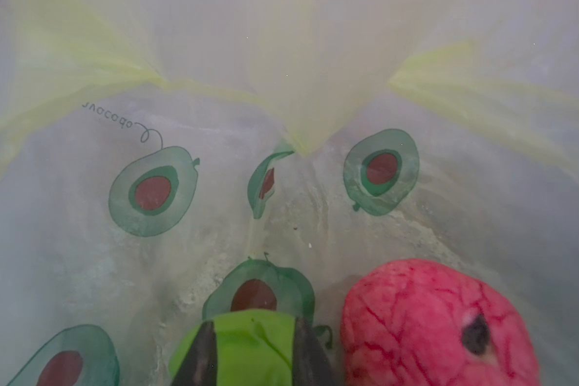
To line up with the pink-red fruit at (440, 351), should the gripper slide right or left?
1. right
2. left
1

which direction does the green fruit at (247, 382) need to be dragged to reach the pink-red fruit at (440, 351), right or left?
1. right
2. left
1

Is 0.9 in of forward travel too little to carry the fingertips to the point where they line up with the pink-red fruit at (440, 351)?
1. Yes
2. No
2

